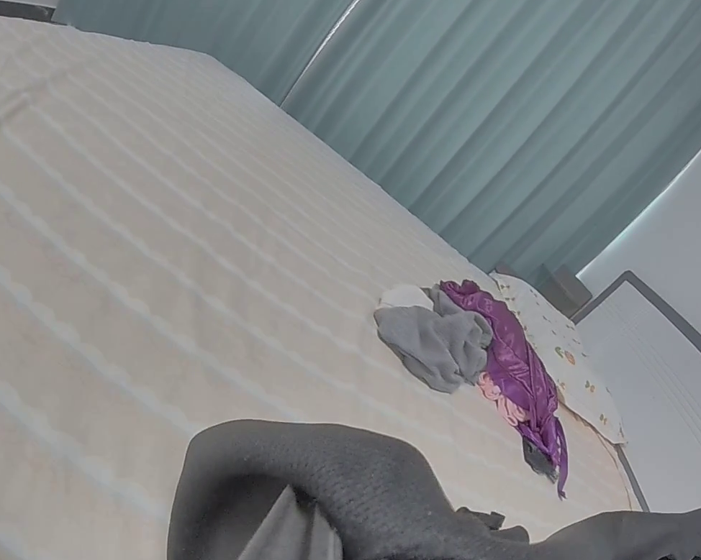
3D dist the point at 212,252 to the point at 473,207 (m): 1.50
depth to the point at 213,30 (m): 1.53
closer: the point at 376,54 or the point at 212,252: point at 212,252
viewer distance to the point at 646,249 (m): 1.41
the point at 491,509 depth (m): 0.45
camera range gap the point at 473,207 over the point at 389,390 (m): 1.21
